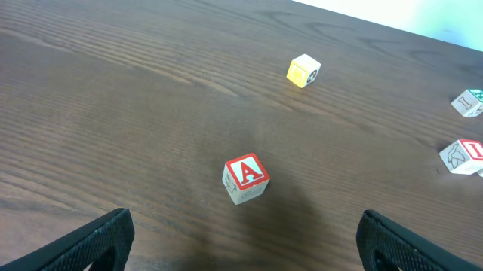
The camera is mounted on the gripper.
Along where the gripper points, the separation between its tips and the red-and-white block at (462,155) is 17.1 centimeters.
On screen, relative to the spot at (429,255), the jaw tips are higher.
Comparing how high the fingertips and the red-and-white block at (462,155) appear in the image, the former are lower.
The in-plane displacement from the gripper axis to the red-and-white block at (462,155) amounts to 25.3 centimeters right and 7.1 centimeters down.
